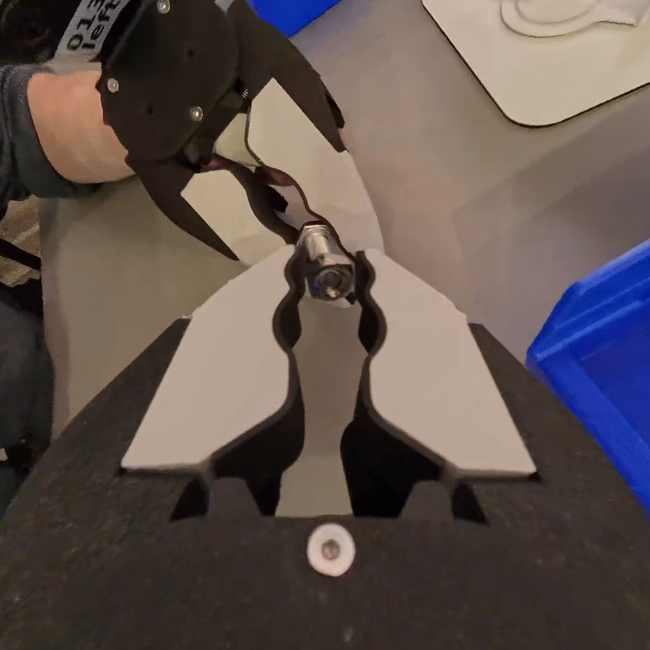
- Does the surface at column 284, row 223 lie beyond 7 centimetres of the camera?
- yes
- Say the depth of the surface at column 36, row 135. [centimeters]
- 32.1 centimetres
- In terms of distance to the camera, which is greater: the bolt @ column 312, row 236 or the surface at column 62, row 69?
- the surface at column 62, row 69
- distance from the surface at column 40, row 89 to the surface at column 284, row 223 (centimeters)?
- 30.0 centimetres
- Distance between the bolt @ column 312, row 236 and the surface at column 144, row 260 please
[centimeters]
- 27.3 centimetres
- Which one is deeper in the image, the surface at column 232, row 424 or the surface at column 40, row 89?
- the surface at column 40, row 89
